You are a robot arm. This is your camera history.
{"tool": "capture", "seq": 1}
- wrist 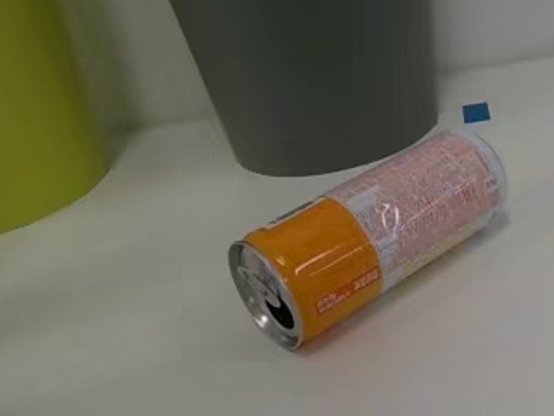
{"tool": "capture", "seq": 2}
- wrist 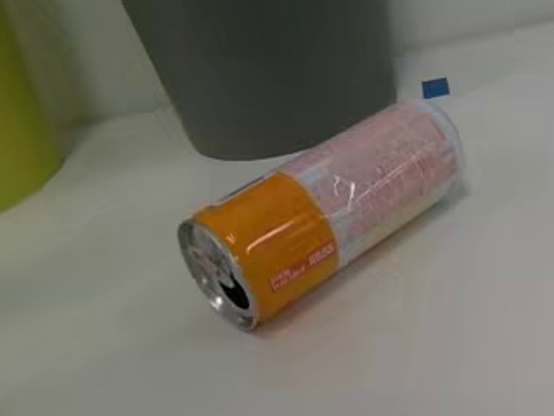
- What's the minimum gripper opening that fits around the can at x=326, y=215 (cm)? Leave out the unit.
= 5.1
